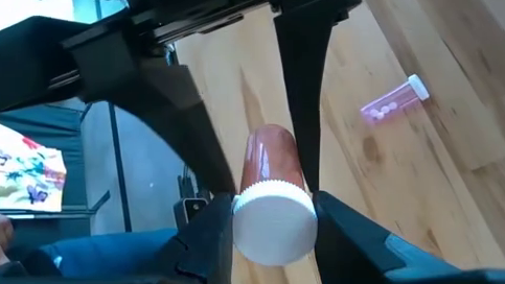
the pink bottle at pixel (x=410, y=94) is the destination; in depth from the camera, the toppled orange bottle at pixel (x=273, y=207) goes farther
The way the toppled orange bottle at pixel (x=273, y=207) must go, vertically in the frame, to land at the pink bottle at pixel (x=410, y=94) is up.
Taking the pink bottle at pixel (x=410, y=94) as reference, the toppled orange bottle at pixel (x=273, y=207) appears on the left side in the photo.
